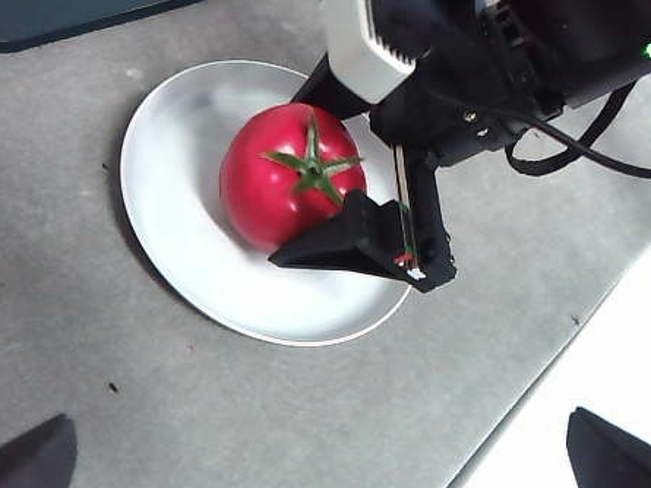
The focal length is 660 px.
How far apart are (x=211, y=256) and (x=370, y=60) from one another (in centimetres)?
15.8

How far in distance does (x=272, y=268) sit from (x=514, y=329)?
17.5cm

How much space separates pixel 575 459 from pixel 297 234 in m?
0.24

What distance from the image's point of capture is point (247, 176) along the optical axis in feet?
1.11

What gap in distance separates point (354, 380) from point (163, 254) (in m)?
0.13

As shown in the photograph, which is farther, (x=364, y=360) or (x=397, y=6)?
(x=364, y=360)

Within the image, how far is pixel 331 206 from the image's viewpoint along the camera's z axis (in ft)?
1.13

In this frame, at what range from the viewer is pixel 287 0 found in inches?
19.23

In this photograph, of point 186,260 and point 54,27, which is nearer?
point 186,260

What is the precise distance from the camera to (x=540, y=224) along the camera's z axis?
0.50 meters

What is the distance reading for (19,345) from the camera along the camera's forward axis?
0.30m

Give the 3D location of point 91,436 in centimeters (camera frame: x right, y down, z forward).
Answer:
(-10.7, 8.8, 30.1)

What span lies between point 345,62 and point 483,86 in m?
0.07

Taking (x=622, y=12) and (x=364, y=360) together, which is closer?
(x=622, y=12)

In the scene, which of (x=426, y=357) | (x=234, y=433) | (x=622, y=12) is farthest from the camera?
(x=426, y=357)

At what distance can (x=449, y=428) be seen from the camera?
38.8cm

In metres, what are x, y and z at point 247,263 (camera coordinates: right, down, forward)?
(-0.044, 0.011, 0.374)

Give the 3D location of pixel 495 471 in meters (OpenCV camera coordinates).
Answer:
(0.100, 0.134, 0.388)

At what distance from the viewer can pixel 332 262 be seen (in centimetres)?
33.9

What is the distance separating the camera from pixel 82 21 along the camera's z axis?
39.3 centimetres

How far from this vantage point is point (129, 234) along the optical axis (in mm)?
353

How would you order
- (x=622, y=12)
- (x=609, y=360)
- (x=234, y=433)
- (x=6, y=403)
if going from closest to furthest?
(x=622, y=12) → (x=6, y=403) → (x=234, y=433) → (x=609, y=360)

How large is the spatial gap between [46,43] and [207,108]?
0.311ft
